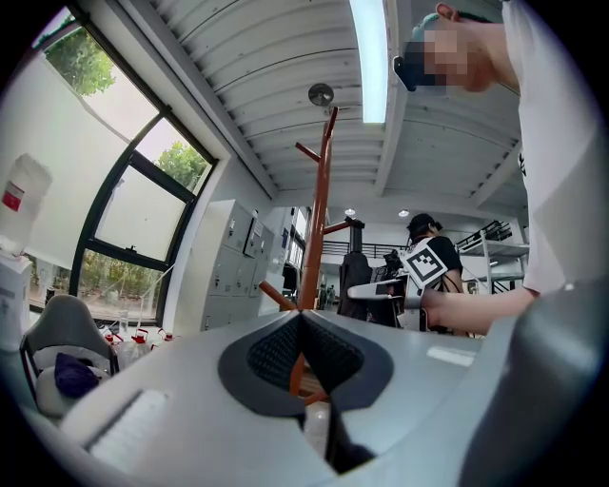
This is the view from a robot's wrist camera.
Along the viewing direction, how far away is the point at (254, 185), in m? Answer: 2.18 m
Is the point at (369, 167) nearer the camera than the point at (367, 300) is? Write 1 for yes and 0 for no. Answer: 0
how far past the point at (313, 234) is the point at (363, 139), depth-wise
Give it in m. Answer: 1.16 m
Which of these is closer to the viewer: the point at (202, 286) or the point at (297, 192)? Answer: the point at (202, 286)
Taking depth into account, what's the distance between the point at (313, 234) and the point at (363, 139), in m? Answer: 1.82 m
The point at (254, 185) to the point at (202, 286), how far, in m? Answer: 1.74 m
